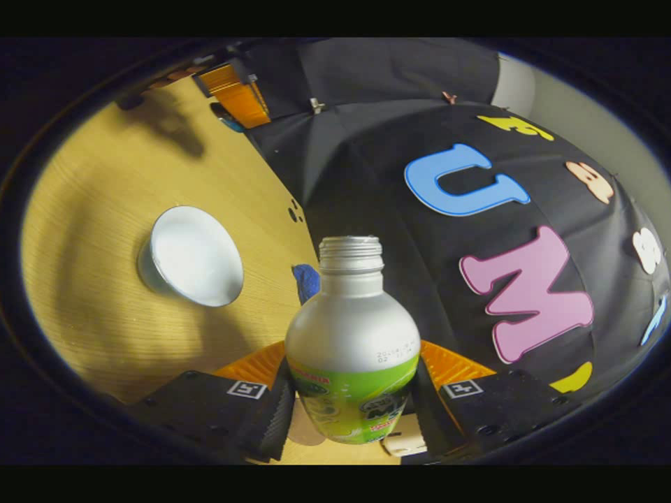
Depth estimate for the spot at pixel (369, 261), please. Use mm.
=> 97mm
From where the camera is, is the spot at pixel (477, 367) the more distant one compared to the spot at pixel (482, 116)? True or false?
=> False
Quick one: depth of the spot at pixel (296, 192), in mm?
=> 648mm
distance the spot at pixel (493, 330) and the spot at pixel (477, 367)
Use mm.
=> 424mm
